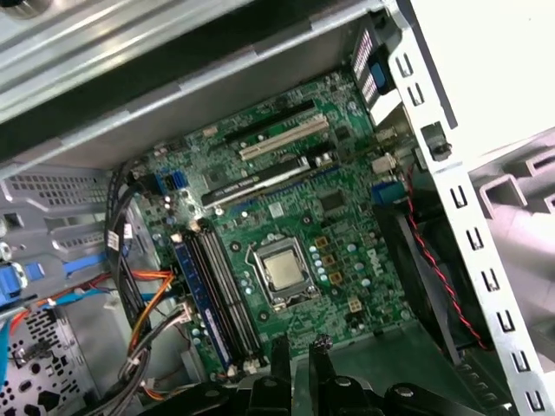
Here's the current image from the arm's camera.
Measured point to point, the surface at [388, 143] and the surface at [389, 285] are 13.3 centimeters apart.
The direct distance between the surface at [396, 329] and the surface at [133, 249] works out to 26.4 centimeters.
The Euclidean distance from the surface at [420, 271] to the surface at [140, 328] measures 24.4 centimeters.
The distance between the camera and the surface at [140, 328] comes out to 30.6 centimeters.
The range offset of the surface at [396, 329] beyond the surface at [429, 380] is 6.0 centimeters.
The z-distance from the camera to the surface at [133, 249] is 32.7 centimeters.
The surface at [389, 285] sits 32.5 centimeters from the camera.
